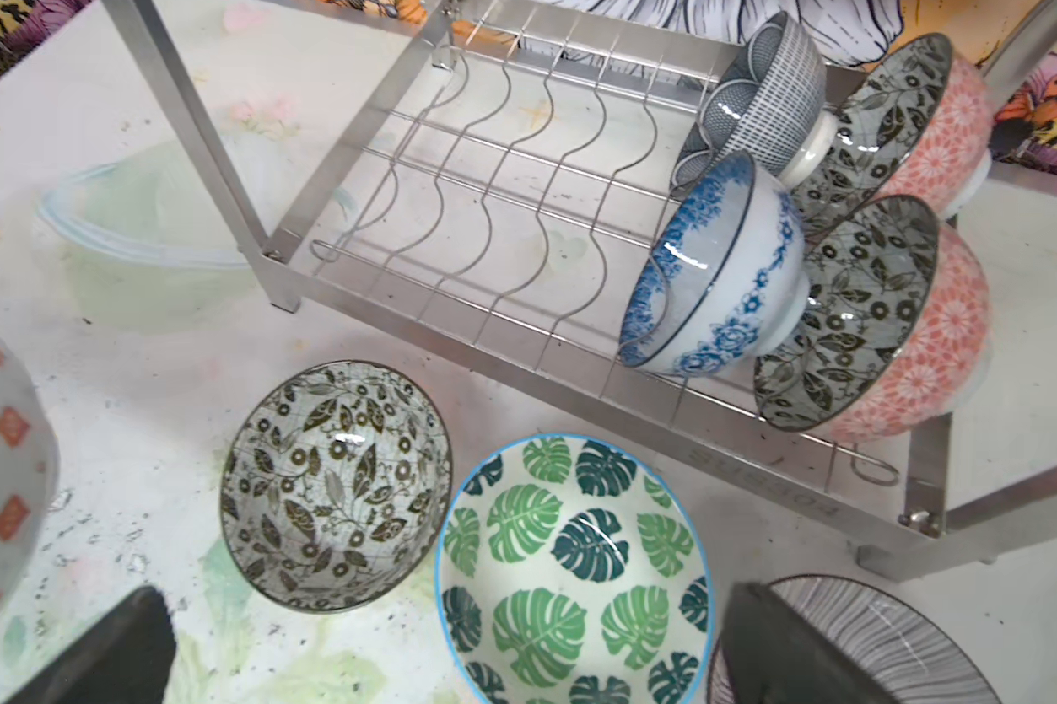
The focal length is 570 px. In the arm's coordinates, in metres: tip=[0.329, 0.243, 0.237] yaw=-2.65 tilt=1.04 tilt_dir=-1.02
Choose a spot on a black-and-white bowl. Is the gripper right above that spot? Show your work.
Black-and-white bowl: pixel (337, 486)
Going straight down, the gripper lands at: (481, 655)
Error right in the picture ≈ -0.081 m
Error up in the picture ≈ 0.081 m
Picture right, in the arm's axes = (cos(yaw), sin(yaw)) = (cos(-2.65), sin(-2.65)) = (-0.882, -0.472)
Picture up, in the arm's axes = (-sin(yaw), cos(yaw)) = (0.472, -0.882)
Move = error right * picture right + error up * picture up = -0.081 * (-0.882, -0.472) + 0.081 * (0.472, -0.882) = (0.110, -0.033) m
Goal = tip + move = (0.329, 0.243) + (0.110, -0.033) = (0.439, 0.210) m
Length of the move = sqrt(0.110^2 + (-0.033)^2) = 0.115 m
Lined up (within 0.02 m)? 0.115 >= 0.02, so no
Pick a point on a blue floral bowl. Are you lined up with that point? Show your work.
Blue floral bowl: pixel (723, 266)
Going straight down, the gripper lands at: (481, 655)
Error right in the picture ≈ 0.111 m
Error up in the picture ≈ 0.129 m
Picture right, in the arm's axes = (cos(yaw), sin(yaw)) = (cos(-2.65), sin(-2.65)) = (-0.882, -0.472)
Picture up, in the arm's axes = (-sin(yaw), cos(yaw)) = (0.472, -0.882)
Move = error right * picture right + error up * picture up = 0.111 * (-0.882, -0.472) + 0.129 * (0.472, -0.882) = (-0.037, -0.166) m
Goal = tip + move = (0.329, 0.243) + (-0.037, -0.166) = (0.292, 0.077) m
Length of the move = sqrt((-0.037)^2 + (-0.166)^2) = 0.170 m
Lined up (within 0.02 m)? 0.170 >= 0.02, so no
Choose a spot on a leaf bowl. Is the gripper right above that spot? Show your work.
Leaf bowl: pixel (574, 591)
Going straight down, the gripper lands at: (481, 655)
Error right in the picture ≈ 0.047 m
Error up in the picture ≈ 0.027 m
Picture right, in the arm's axes = (cos(yaw), sin(yaw)) = (cos(-2.65), sin(-2.65)) = (-0.882, -0.472)
Picture up, in the arm's axes = (-sin(yaw), cos(yaw)) = (0.472, -0.882)
Move = error right * picture right + error up * picture up = 0.047 * (-0.882, -0.472) + 0.027 * (0.472, -0.882) = (-0.029, -0.046) m
Goal = tip + move = (0.329, 0.243) + (-0.029, -0.046) = (0.300, 0.197) m
Length of the move = sqrt((-0.029)^2 + (-0.046)^2) = 0.054 m
Lined up (within 0.02 m)? 0.054 >= 0.02, so no
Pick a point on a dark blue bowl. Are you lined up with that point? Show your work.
Dark blue bowl: pixel (768, 100)
Going straight down, the gripper lands at: (481, 655)
Error right in the picture ≈ 0.165 m
Error up in the picture ≈ 0.235 m
Picture right, in the arm's axes = (cos(yaw), sin(yaw)) = (cos(-2.65), sin(-2.65)) = (-0.882, -0.472)
Picture up, in the arm's axes = (-sin(yaw), cos(yaw)) = (0.472, -0.882)
Move = error right * picture right + error up * picture up = 0.165 * (-0.882, -0.472) + 0.235 * (0.472, -0.882) = (-0.035, -0.285) m
Goal = tip + move = (0.329, 0.243) + (-0.035, -0.285) = (0.294, -0.042) m
Length of the move = sqrt((-0.035)^2 + (-0.285)^2) = 0.287 m
Lined up (within 0.02 m)? 0.287 >= 0.02, so no
